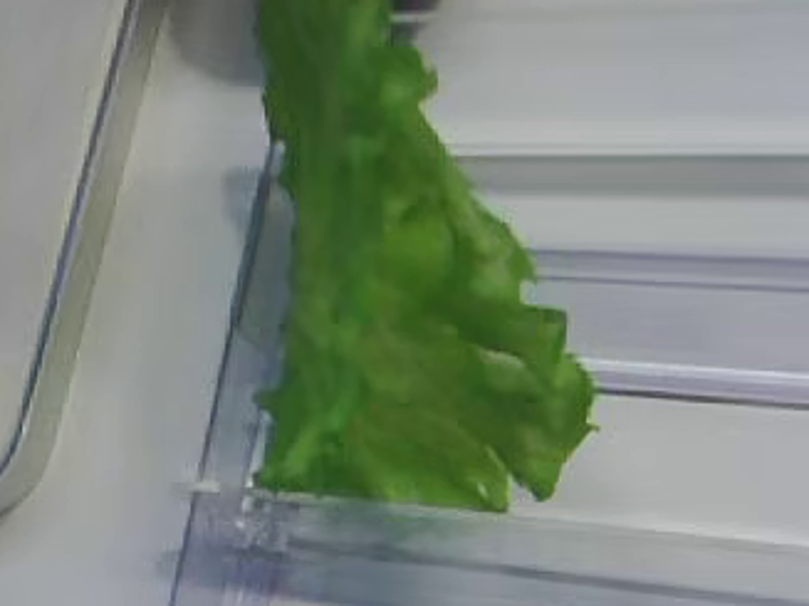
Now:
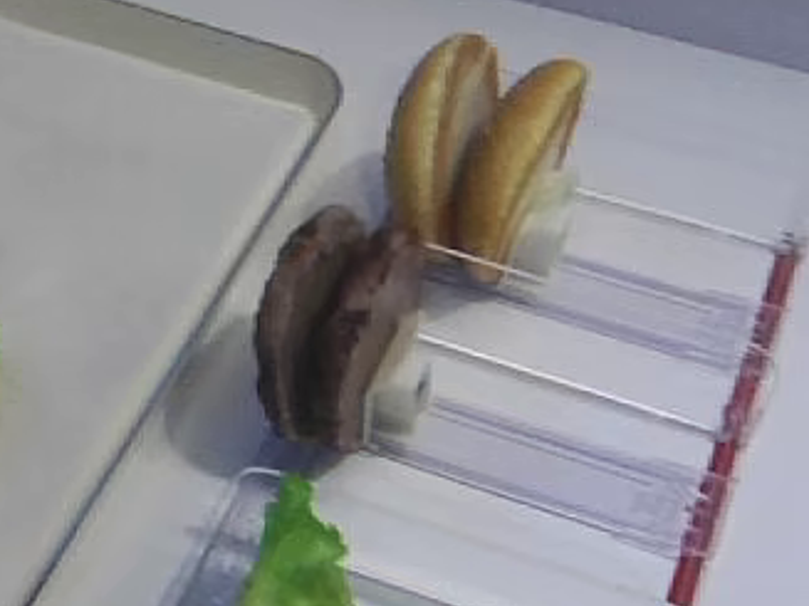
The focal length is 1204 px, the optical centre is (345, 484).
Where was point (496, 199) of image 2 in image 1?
out of view
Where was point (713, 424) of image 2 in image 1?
out of view
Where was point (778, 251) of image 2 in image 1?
out of view
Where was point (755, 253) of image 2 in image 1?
out of view
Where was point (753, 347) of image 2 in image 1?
out of view
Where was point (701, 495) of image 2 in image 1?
out of view
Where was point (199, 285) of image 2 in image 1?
out of view
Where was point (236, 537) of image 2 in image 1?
hidden
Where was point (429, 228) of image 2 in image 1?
out of view
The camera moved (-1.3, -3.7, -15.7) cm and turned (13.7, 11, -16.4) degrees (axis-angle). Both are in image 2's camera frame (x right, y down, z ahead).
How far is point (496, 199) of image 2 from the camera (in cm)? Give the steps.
Same point in image 1: out of view, so can't triangulate
Depth ≈ 50.6 cm
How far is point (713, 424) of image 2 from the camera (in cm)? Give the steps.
Same point in image 1: out of view, so can't triangulate
Depth ≈ 51.3 cm
